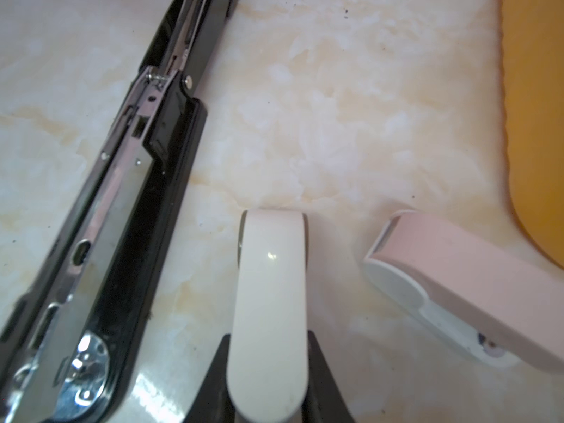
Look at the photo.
The point at (357,225) appears at a camera distance of 12.0 centimeters.
Taking depth into account, the point at (467,81) and the point at (41,190) are 25.5 centimeters apart.
Of the point at (467,81) and the point at (472,356), the camera is closer to the point at (472,356).
Looking through the camera, the point at (41,190) is about 11.9 centimeters away.
The point at (343,317) is at a depth of 10.6 centimeters.
The point at (189,143) lies at roughly 12.4 centimeters from the camera.
